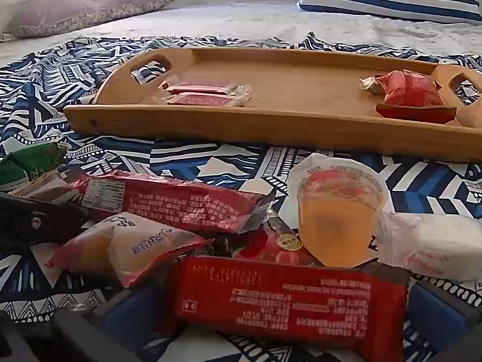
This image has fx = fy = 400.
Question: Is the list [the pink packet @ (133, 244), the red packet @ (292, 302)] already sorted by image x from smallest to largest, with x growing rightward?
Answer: Yes.

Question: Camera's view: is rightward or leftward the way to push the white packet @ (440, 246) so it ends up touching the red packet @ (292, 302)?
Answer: Leftward.

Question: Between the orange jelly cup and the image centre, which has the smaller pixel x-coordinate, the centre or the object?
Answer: The centre.

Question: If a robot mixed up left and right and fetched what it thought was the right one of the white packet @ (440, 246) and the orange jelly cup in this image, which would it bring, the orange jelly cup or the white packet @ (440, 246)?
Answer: The orange jelly cup.

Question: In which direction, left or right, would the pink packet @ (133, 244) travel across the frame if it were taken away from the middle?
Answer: Left.

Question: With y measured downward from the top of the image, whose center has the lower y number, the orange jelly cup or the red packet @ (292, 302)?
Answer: The orange jelly cup.

